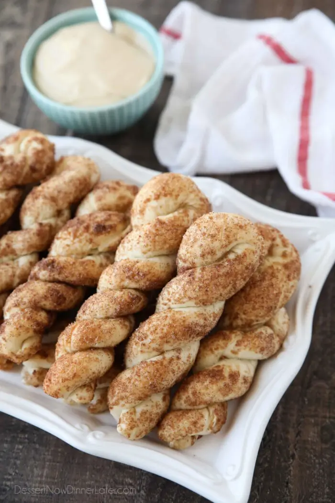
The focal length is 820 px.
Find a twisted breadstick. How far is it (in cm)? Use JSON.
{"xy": [126, 285], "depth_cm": 48.6}
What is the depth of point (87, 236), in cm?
50.9
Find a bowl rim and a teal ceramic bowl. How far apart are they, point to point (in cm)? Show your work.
Bowl rim: pixel (64, 18), depth ≈ 65.1 cm
Teal ceramic bowl: pixel (106, 112), depth ≈ 60.8 cm
Difference across the image ≈ 9.0 cm
Depth difference = 65.1 − 60.8 = 4.3 cm
Distance = √(difference across the image² + depth difference²) = √(9.0² + 4.3²) = 10.0 cm
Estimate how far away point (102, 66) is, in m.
0.621
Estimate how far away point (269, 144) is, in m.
0.634
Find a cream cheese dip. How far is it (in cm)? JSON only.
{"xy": [92, 64], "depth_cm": 62.1}
